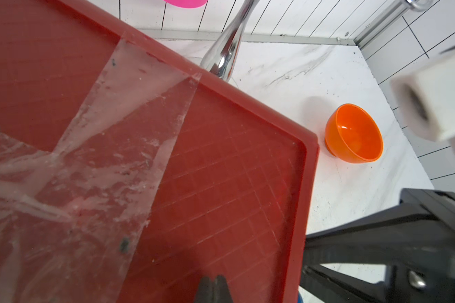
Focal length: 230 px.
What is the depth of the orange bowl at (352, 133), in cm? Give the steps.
Actual span ≈ 11.6 cm
Edge pixels: (354, 104), (354, 163)
Span in the image = 163 - 104 = 59 px
Depth = focal length · actual span / span in the image = 230 · 11.6 / 59 = 45.2 cm
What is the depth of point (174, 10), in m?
0.422
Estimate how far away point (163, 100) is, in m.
0.116
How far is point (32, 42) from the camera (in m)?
0.111
